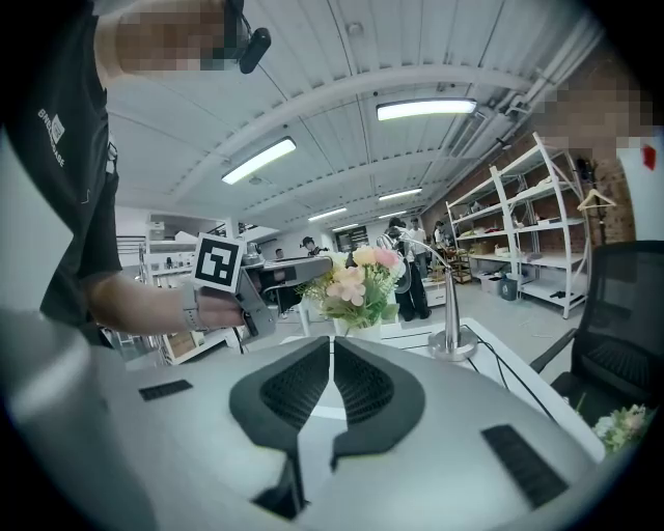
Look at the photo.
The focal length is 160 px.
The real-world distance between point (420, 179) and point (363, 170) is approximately 2.17 m.
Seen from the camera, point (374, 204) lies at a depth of 4.85 m.
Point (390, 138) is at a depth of 2.13 m.
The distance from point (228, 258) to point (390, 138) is 3.05 m.
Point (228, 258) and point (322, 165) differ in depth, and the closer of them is point (228, 258).
